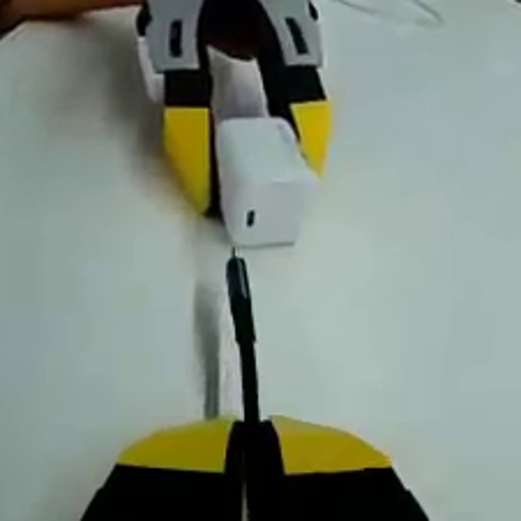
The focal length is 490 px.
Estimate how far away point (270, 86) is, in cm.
24.5
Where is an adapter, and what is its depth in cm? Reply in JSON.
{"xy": [261, 183], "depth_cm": 18.3}
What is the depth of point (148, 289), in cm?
17.5
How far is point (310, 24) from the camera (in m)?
0.246
